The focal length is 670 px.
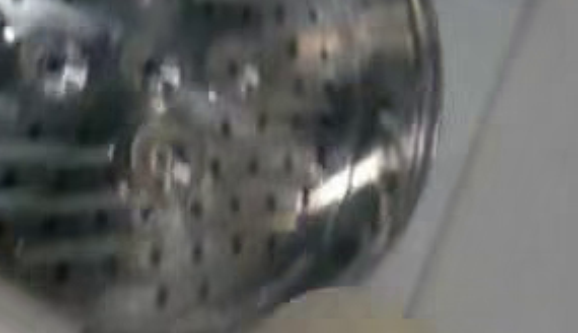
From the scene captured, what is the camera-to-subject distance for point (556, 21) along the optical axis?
2.471ft

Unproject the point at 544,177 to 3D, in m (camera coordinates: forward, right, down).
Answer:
(0.608, 0.235, 0.011)

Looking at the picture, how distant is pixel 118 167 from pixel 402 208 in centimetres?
15.7

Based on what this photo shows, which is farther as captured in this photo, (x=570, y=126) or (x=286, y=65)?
(x=570, y=126)

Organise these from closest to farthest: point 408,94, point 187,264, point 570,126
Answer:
point 187,264, point 408,94, point 570,126

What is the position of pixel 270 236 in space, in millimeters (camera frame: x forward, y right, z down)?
(393, -10, 42)

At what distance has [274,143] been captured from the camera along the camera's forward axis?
0.40 meters

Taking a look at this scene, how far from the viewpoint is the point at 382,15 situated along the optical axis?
421mm

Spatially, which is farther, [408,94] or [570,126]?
[570,126]

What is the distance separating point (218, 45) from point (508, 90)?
0.44m

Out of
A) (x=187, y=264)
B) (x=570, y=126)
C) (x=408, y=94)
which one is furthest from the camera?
(x=570, y=126)

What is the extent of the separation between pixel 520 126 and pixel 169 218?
1.464ft

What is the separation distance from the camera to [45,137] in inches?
13.39

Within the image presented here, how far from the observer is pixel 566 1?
2.487 ft

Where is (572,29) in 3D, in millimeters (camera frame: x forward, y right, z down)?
(718, 301, -144)

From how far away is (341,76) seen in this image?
1.400 ft

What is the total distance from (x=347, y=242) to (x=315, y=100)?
93mm

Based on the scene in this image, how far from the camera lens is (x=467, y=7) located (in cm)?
73.9

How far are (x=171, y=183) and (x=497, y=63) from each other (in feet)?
1.62

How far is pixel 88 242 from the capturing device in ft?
1.12

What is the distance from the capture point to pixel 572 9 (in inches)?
29.23

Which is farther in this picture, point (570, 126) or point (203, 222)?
point (570, 126)

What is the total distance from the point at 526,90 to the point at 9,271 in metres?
0.57
